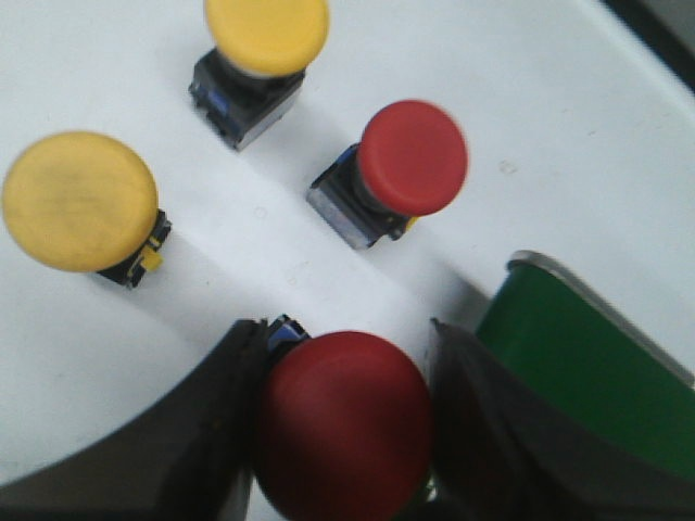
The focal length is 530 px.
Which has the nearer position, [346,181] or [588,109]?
[346,181]

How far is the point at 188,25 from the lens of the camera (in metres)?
0.232

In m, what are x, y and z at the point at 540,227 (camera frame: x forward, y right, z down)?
(0.271, 0.097, -0.005)

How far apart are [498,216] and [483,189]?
0.015m

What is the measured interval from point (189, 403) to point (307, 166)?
0.165 m

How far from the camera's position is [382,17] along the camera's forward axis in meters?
0.260

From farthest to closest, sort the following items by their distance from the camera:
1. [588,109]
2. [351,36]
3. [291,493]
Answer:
[588,109], [351,36], [291,493]

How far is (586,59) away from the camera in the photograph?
0.960 feet

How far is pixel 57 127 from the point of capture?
213mm

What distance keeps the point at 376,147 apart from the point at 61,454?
0.524 ft

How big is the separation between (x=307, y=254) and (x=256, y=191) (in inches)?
1.39

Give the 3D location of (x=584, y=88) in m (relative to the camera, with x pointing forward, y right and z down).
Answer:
(0.290, 0.128, -0.080)

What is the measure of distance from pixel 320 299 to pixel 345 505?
13.7 centimetres

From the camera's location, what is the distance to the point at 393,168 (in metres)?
0.169

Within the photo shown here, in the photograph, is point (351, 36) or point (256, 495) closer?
point (256, 495)

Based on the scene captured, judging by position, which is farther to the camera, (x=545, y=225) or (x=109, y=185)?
(x=545, y=225)

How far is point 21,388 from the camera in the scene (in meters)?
0.196

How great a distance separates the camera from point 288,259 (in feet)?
0.757

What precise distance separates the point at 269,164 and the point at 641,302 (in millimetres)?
205

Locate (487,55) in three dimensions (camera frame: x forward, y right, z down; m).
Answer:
(0.275, 0.071, -0.093)

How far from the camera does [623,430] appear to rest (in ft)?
0.608

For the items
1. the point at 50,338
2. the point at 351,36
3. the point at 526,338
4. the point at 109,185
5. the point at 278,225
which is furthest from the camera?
the point at 351,36

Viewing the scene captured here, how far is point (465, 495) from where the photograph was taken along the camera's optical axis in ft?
0.305
